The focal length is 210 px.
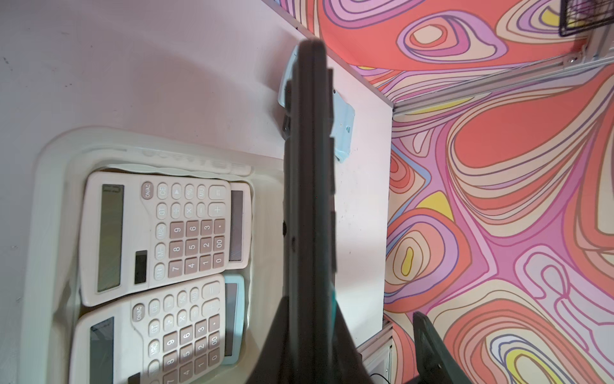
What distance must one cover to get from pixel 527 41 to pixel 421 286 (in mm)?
666

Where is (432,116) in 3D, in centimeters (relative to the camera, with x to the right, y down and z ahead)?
(42.2, -23.1, 73.1)

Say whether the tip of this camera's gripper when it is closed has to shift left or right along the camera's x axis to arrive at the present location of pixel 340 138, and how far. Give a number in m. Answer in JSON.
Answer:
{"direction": "right", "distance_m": 0.069}

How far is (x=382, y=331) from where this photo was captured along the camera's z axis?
70.7cm

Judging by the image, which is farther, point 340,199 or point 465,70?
point 465,70

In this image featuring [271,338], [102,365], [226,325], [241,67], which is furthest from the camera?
[241,67]

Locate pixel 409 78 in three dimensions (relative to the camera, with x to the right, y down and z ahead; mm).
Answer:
(307, -314, 656)

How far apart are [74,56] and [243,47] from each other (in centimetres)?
21.3

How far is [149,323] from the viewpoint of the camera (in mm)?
237

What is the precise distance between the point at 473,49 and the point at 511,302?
60.5 centimetres

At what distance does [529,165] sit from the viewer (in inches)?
21.67

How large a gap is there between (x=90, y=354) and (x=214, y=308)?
4.56 inches

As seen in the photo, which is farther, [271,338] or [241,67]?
[241,67]

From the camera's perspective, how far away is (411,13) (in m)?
0.449

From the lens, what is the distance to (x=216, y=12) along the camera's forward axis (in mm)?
331

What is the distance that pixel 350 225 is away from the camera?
0.580 metres

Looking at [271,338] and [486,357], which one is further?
[486,357]

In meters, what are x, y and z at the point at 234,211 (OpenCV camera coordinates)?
(-0.104, 0.031, 0.305)

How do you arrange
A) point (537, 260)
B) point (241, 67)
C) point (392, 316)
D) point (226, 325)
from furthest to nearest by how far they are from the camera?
1. point (392, 316)
2. point (537, 260)
3. point (241, 67)
4. point (226, 325)

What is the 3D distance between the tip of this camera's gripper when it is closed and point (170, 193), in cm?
22.7

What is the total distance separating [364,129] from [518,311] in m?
0.584

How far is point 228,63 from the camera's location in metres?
0.344

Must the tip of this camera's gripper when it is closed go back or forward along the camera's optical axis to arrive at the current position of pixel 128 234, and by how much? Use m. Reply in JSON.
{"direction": "forward", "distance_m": 0.126}

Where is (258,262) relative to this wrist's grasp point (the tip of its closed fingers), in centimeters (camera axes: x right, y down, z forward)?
(-7.5, 5.4, 22.9)

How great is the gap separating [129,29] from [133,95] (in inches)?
2.92

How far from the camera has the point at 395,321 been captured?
2.460 feet

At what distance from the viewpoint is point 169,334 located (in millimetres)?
250
